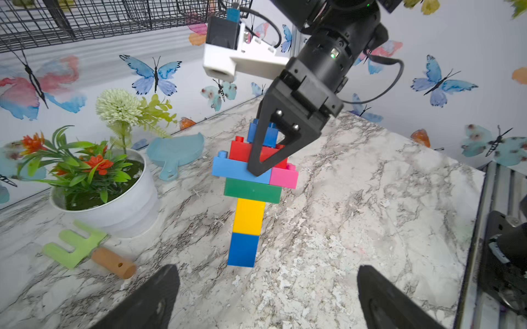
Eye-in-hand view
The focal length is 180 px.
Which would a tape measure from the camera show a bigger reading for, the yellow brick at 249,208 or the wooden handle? the wooden handle
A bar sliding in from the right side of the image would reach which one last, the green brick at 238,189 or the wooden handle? the wooden handle
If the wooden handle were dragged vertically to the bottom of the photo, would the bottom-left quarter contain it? yes
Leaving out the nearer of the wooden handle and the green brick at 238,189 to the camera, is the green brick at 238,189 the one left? no
